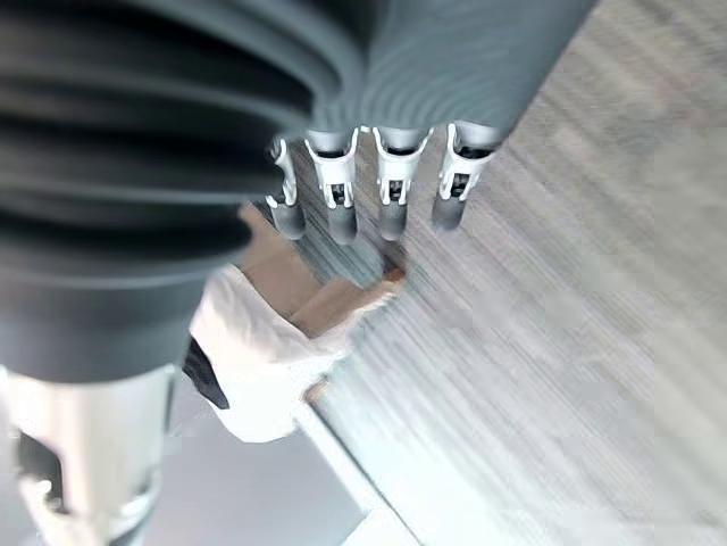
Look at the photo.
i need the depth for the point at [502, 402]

107.8 centimeters.

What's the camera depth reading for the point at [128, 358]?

6.1 centimeters.

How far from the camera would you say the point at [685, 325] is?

65.7 centimeters.

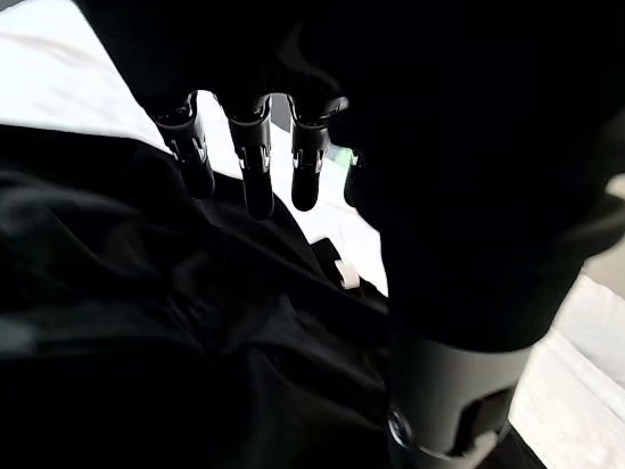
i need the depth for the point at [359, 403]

22.1 centimeters.

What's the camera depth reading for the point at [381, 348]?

28.2 centimeters.

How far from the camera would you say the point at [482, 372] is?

7.9 centimeters.

